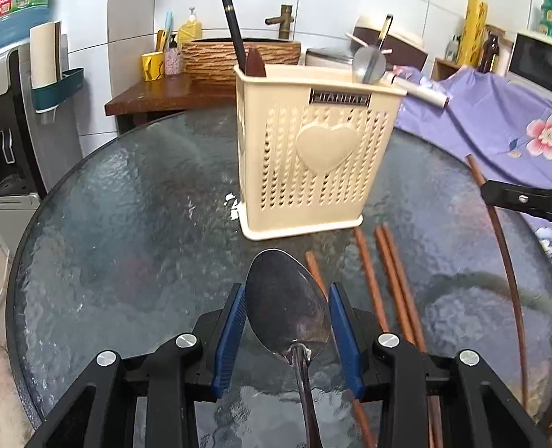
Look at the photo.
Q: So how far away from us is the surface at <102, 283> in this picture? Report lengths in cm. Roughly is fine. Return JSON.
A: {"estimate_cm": 22}
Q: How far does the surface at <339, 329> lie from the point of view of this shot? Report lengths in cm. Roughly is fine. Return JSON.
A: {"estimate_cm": 10}
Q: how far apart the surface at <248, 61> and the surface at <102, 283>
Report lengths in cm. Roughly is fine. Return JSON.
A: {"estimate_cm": 23}
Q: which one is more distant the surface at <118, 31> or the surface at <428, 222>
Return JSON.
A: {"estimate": "surface at <118, 31>"}
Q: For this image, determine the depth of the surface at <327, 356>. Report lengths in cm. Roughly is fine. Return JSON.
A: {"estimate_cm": 19}
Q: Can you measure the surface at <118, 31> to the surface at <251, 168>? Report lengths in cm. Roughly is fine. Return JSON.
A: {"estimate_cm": 83}
